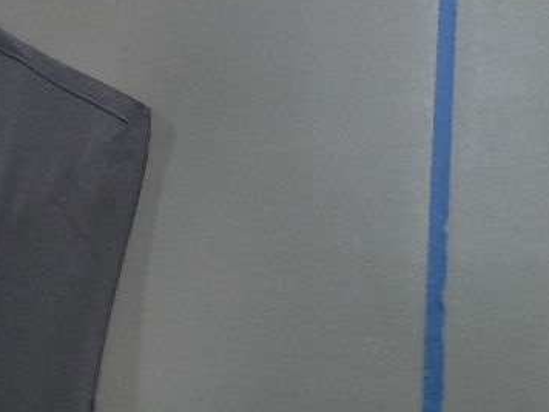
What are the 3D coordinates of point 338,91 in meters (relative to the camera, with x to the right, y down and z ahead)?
(0.037, -0.066, 0.421)

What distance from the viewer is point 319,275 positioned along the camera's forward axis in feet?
1.255

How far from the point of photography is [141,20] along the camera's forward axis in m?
0.453

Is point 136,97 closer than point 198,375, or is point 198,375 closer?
point 198,375

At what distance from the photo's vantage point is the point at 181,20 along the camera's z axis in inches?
17.70

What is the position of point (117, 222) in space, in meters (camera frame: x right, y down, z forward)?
(-0.089, 0.010, 0.404)

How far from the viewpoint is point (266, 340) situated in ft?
1.220

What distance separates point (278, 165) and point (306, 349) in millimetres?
106

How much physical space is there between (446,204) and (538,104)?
79 millimetres

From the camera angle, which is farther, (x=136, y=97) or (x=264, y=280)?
(x=136, y=97)

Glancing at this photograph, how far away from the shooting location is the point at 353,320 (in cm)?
37.2

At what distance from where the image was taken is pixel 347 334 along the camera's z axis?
36.9cm

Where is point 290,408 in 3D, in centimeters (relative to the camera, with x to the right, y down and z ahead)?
(0.8, 10.3, 35.8)

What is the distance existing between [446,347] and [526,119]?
5.37 inches

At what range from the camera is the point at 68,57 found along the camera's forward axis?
0.448m

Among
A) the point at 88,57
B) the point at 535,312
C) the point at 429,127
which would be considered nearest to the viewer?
the point at 535,312

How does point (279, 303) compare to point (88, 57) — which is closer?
point (279, 303)

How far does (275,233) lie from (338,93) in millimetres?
93

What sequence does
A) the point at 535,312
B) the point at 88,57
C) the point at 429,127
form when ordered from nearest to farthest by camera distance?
the point at 535,312 → the point at 429,127 → the point at 88,57

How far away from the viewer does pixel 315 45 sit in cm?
43.4

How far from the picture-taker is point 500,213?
15.18 inches

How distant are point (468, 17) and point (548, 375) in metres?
0.209

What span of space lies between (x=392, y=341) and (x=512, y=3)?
21.3 centimetres
